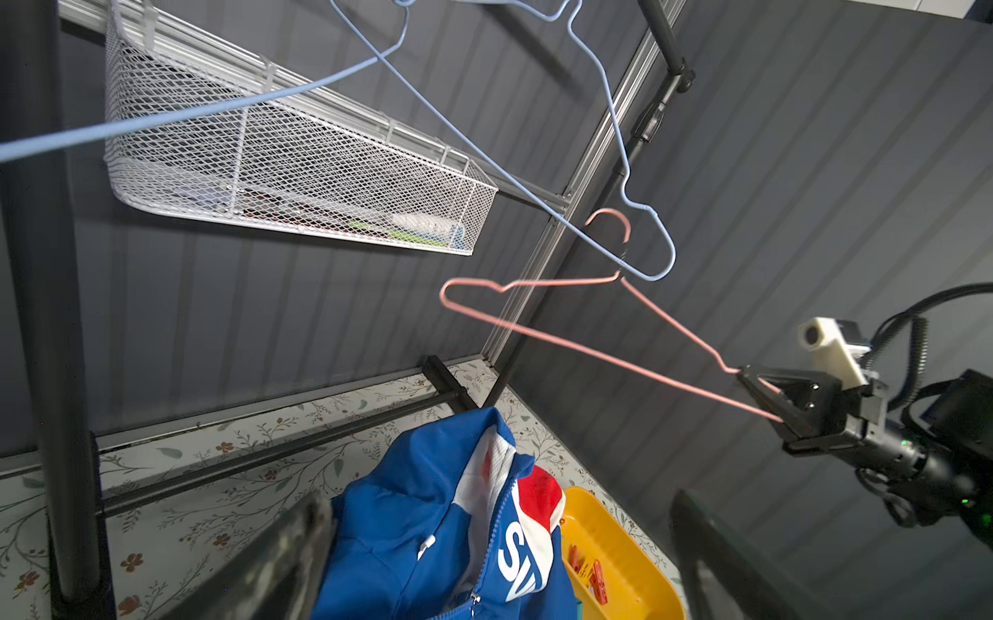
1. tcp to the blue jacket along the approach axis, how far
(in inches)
5.1 inches ahead.
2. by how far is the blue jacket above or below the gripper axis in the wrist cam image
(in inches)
Roughly 8.7 inches down.
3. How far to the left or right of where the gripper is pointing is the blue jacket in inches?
It's 1.6 inches left.
